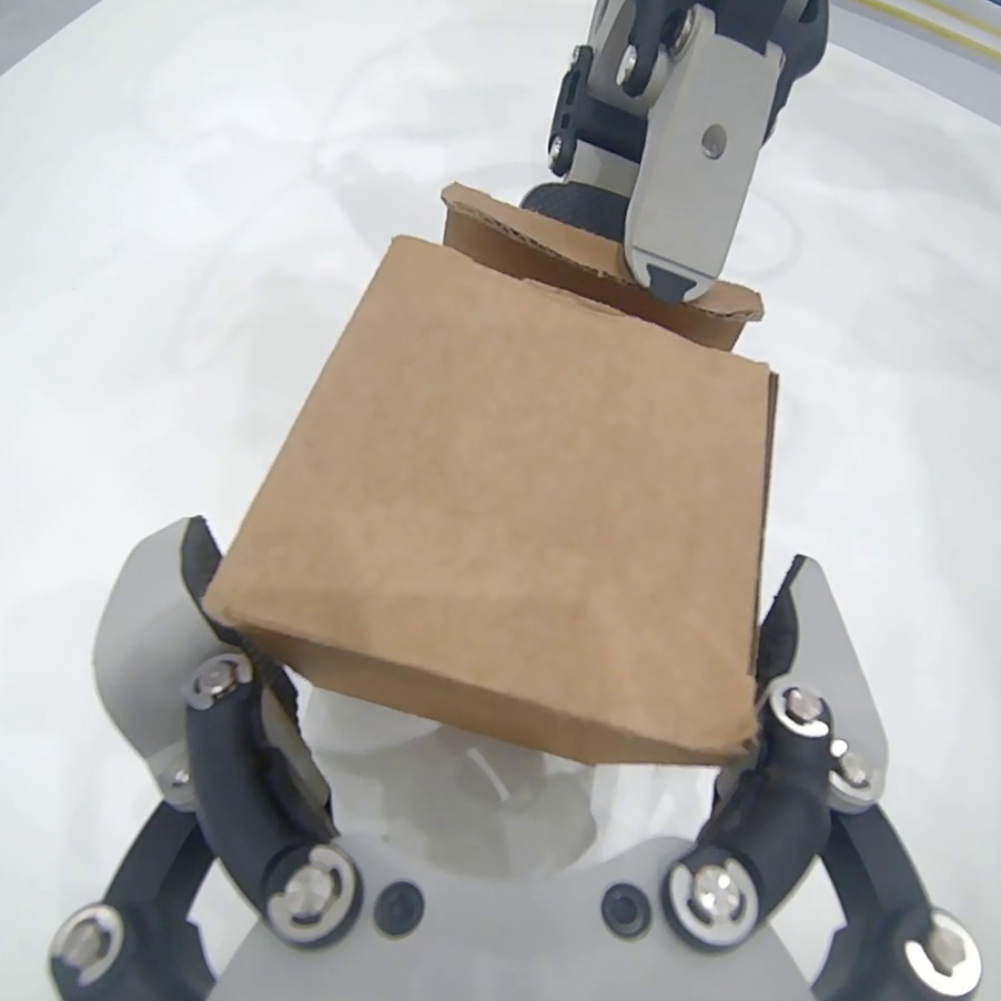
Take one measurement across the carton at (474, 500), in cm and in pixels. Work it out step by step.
Physical size ≈ 7.7 cm
Edge pixels: (290, 433), (755, 604)
Size in the image = √((755 - 290)² + (604 - 433)²) = 495 px
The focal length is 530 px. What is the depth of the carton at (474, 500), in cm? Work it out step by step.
Distance from the camera = focal length · physical size / size in the image = 530 · 7.7 / 495 = 8.2 cm
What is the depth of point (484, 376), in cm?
9.0
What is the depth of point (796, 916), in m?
0.138
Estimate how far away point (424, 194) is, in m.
0.224
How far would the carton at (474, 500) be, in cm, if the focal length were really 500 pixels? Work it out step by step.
Distance from the camera = focal length · physical size / size in the image = 500 · 7.7 / 495 = 7.8 cm
